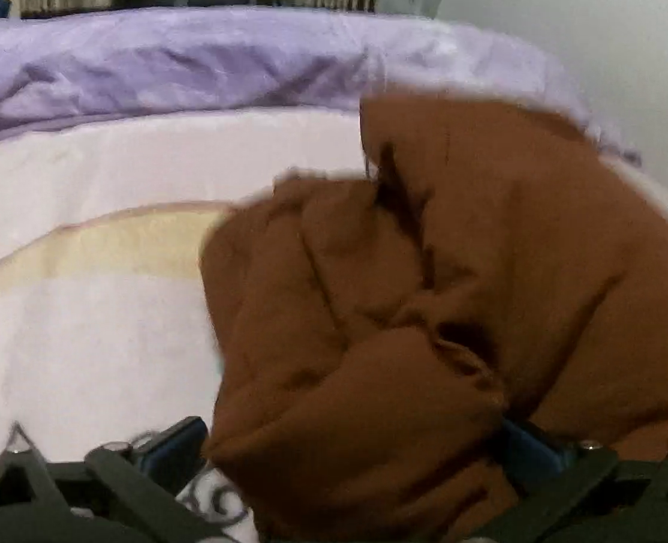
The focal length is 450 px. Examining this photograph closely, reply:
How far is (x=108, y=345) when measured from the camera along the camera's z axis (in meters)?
0.193

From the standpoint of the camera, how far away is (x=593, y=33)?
1.240 meters

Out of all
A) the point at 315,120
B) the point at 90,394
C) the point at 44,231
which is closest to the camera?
the point at 90,394

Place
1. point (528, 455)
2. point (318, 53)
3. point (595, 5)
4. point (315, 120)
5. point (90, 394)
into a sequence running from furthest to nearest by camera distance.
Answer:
point (595, 5) > point (318, 53) > point (315, 120) > point (90, 394) > point (528, 455)

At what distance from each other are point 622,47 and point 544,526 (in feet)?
5.320

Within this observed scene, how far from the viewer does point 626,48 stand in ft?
3.664

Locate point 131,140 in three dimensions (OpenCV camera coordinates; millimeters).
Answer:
(-192, -127, 384)

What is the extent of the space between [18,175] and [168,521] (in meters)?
0.372

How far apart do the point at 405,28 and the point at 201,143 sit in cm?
56.6

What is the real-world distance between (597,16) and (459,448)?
170.2 centimetres

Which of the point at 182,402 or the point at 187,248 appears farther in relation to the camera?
the point at 187,248

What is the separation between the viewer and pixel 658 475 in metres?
0.067

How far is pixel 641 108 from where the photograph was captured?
1.110 metres

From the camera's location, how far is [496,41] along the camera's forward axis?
855 millimetres

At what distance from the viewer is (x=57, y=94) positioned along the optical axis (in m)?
0.469

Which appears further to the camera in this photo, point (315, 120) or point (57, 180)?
point (315, 120)

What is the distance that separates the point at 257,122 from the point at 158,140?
0.366 ft

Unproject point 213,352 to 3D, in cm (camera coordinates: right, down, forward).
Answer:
(-5.6, 3.6, 19.9)

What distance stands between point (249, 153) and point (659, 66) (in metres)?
1.353

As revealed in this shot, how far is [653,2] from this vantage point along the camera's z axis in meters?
0.963

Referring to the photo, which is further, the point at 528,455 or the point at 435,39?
the point at 435,39

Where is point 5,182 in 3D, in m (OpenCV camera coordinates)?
(-0.278, -0.082, 0.301)

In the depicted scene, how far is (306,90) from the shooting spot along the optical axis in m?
0.581
